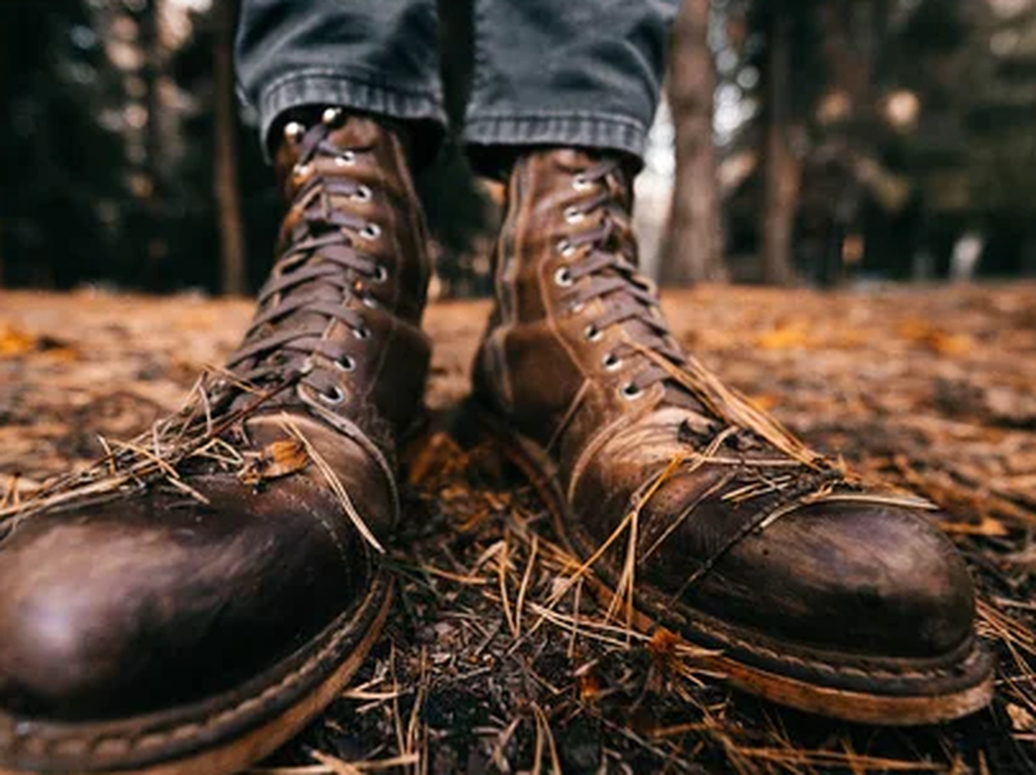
From where this photo was taken, how far away is the boot toe cap near (149, 604)? Tell me briefly. -> I'd say 19.2 centimetres.
Estimate depth: the boot sole near (755, 653). Tell me briefly. -> The camera is 22.7 centimetres from the boot sole near (755, 653).
How long would a straight line from the worn leather boot near (218, 530) to the point at (136, 707) be? Tell me briefly. -> The distance is about 5.0 centimetres.
Give me the depth of the point at (136, 707). Tell me briefly. -> It's roughly 18.7 centimetres from the lens.
Which is more close to camera, the point at (681, 566) or the worn leather boot near (218, 530)? Tell me briefly. -> That's the worn leather boot near (218, 530).
The point at (722, 587) and the point at (369, 37): which is further from the camera? Tell me briefly. -> The point at (369, 37) sits farther back.
